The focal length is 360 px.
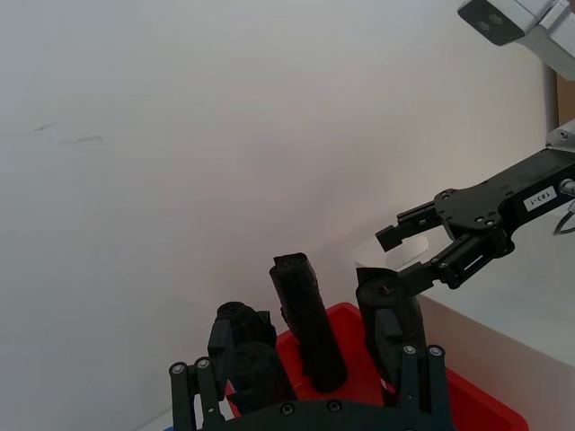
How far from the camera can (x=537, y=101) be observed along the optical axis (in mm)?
728

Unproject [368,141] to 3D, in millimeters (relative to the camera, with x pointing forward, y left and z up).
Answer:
(548, -123, 107)

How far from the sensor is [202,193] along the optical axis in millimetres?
442

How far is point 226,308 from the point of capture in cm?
32.7

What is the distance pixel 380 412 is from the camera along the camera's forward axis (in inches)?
4.45

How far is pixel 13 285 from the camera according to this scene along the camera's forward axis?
363 millimetres

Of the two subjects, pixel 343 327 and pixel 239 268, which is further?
pixel 239 268

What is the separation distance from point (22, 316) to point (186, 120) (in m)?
0.275

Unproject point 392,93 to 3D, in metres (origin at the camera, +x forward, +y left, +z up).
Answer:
(0.556, -0.162, 0.183)

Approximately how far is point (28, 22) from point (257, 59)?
24.1cm

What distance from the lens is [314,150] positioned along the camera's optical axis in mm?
507

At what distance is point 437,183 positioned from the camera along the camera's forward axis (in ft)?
2.056

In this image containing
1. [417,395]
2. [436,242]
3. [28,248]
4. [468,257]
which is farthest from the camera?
[436,242]

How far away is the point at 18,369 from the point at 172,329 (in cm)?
15.8

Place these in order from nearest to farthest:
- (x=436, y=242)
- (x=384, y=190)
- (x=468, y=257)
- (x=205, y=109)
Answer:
(x=468, y=257) → (x=205, y=109) → (x=436, y=242) → (x=384, y=190)

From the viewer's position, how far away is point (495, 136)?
679mm

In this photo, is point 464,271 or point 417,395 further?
point 464,271

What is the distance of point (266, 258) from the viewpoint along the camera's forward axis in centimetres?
49.2

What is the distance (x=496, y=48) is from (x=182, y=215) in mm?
636

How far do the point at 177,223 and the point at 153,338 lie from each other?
0.145m

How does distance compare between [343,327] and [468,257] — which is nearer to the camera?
[468,257]

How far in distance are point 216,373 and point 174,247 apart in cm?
30.9

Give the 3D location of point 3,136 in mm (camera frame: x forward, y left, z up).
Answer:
(347, 283, 73)
